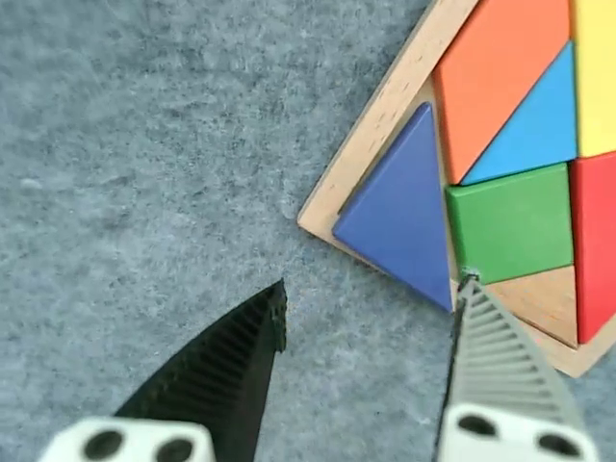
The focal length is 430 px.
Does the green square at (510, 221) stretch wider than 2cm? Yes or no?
yes

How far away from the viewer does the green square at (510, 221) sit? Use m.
0.137m

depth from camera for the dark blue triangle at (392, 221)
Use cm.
13.5cm

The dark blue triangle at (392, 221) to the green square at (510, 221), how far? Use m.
0.037m

